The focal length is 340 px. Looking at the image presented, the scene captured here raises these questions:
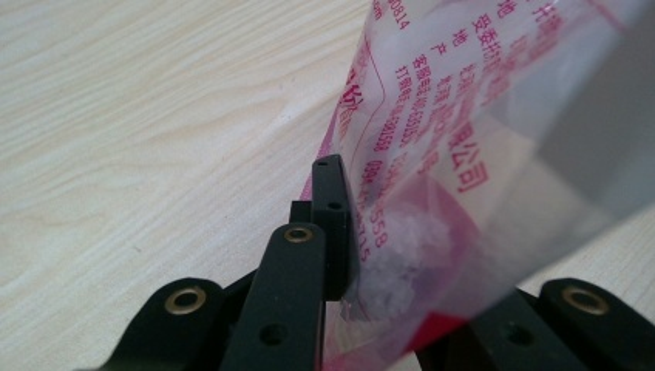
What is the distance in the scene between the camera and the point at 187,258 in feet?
0.424

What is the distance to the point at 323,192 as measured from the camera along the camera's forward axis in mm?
85

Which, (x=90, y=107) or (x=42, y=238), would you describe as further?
(x=90, y=107)

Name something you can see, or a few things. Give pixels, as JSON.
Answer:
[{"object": "packet", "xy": [462, 153]}]

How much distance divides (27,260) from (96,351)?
4.9cm

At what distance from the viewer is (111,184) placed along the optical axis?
0.145 meters

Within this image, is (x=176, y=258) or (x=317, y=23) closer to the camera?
(x=176, y=258)

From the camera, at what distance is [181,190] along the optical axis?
0.470 ft

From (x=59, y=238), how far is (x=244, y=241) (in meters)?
0.074

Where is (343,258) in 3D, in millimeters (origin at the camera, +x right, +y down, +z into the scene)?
(4, 17, 79)

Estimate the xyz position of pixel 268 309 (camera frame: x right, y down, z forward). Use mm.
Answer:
(-10, 20, 54)

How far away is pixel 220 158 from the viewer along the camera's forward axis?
0.151m

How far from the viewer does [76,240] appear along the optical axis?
0.435 feet

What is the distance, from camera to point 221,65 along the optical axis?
7.08 inches

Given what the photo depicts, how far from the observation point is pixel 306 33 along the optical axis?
19.3 cm

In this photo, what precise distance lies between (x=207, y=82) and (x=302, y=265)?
14.2cm

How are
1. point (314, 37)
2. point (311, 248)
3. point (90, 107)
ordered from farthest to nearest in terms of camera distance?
point (314, 37)
point (90, 107)
point (311, 248)

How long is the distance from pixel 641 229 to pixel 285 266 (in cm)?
15.3
